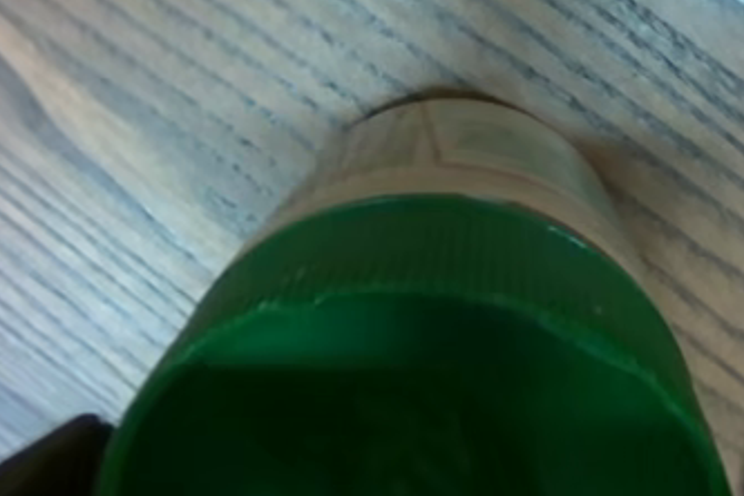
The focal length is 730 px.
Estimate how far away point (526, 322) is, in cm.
6.9
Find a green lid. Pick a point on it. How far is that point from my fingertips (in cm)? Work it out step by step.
Where the fingertips would meet: pixel (450, 457), depth: about 9.5 cm
Green lid: pixel (416, 427), depth: about 7.3 cm
Forward = object depth - fingertip depth = 7.3 - 9.5 = -2.2 cm
Right of the fingertips: about -0.3 cm
Down from the fingertips: about -1.1 cm
Total distance = sqrt(forward^2 + right^2 + down^2) = sqrt((-2.2)^2 + (-0.3)^2 + (-1.1)^2) = 2.5 cm
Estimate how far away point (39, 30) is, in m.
0.14
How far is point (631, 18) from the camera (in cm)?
13.4
